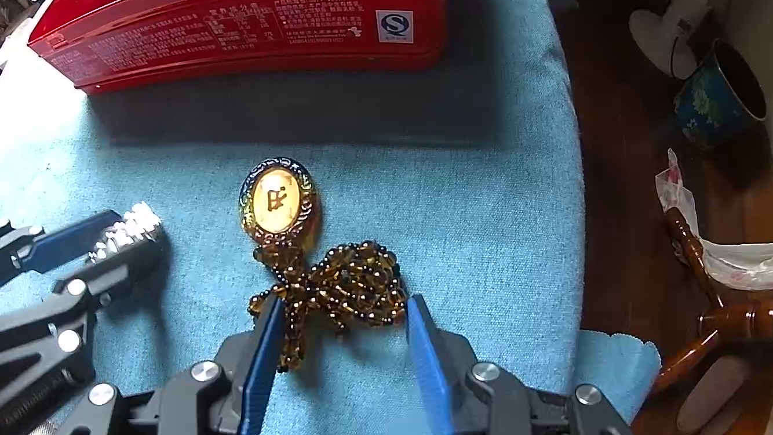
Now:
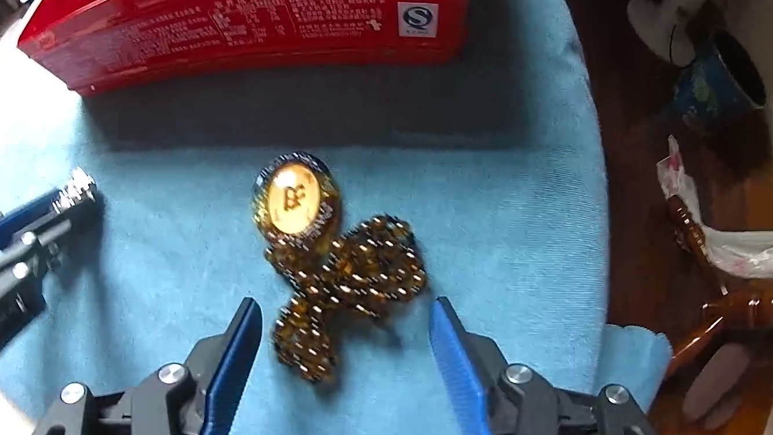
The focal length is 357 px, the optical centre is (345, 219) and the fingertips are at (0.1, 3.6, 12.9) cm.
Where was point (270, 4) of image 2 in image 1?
[259, 12]
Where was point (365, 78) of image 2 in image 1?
[348, 82]
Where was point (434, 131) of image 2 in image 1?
[411, 132]
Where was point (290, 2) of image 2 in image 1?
[277, 10]
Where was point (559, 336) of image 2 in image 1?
[529, 331]
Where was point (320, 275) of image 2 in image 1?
[307, 274]
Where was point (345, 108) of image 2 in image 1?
[327, 110]
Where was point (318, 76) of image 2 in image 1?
[305, 80]
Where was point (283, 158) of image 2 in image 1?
[266, 164]
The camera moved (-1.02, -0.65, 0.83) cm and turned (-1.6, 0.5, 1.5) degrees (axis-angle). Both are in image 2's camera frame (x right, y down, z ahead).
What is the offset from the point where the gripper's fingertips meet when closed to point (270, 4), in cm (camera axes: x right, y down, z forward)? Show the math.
In image 1: (259, 12)
Lens distortion: too large to triangulate
Estimated depth ≈ 11.6 cm
Right of the camera ≈ -2.9 cm
Down from the camera ≈ -8.2 cm
From the fingertips = (right, down, depth) − fingertips = (-2.9, -8.2, 11.6) − (0.1, 3.6, 12.9) = (-3.0, -11.8, -1.3) cm
Between the fingers? no
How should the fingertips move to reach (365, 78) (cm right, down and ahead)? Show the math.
In image 1: (348, 82)
Lens distortion: small
With the camera's turn undone = (348, 82) rotated by (1.6, -0.5, -1.5) degrees = (341, 70)
Disparity in x = 341 − 365 = -24 px
Pixels from centre = 341 − 345 = -4 px
Depth = (focal length × move right − pixels from centre × move ahead) / disparity = (357 × (-1.02) − (-4) × 0.83) / (-24) = (-364.14 − (-3.32)) / (-24) = -360.82 / (-24) = 15.0 cm
Right of the camera ≈ 0.9 cm
Down from the camera ≈ -6.3 cm
From the fingertips = (right, down, depth) − fingertips = (0.9, -6.3, 15.0) − (0.1, 3.6, 12.9) = (0.8, -9.9, 2.1) cm
Between the fingers? no
